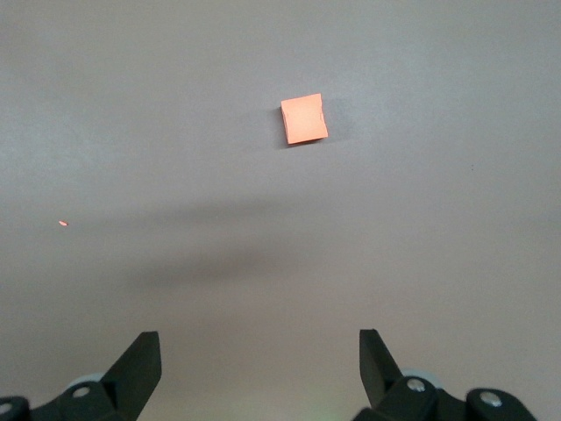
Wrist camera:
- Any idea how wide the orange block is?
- Side to side, the width of the orange block is about 5.9 centimetres.
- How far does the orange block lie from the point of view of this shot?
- In this image, the depth of the orange block is roughly 50.5 centimetres.
